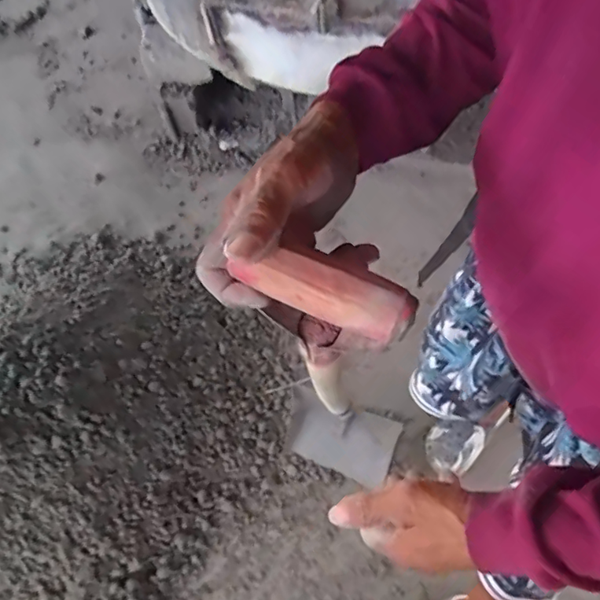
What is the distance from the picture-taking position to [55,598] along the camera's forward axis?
1.131m

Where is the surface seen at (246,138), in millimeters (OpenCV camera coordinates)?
(-182, -559, 1778)

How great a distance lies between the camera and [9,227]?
67.29 inches

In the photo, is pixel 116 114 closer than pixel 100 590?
No

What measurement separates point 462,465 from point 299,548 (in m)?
0.410

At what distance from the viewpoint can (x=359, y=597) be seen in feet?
3.682

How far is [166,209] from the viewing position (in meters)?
1.725

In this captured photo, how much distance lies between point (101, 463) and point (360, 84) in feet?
3.447

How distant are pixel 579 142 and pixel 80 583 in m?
1.256

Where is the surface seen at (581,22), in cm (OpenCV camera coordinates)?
(12.3, -12.1, 21.8)

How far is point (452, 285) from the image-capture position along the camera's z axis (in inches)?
25.04

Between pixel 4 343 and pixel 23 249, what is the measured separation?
0.619 m

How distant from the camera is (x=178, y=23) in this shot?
1.207 metres

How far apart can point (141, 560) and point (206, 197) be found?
1.105m

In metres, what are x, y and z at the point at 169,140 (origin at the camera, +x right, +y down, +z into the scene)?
(-0.469, -0.578, 1.877)

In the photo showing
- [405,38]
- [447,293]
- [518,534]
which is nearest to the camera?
[518,534]

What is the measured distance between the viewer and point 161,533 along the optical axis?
3.864 ft

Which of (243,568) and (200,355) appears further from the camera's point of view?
(200,355)

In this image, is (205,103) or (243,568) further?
(205,103)

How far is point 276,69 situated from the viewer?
3.353 ft

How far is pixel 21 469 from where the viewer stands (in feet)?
3.602

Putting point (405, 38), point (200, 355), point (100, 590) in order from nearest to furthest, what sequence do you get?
point (405, 38)
point (100, 590)
point (200, 355)

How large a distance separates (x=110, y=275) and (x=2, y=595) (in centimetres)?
79.2
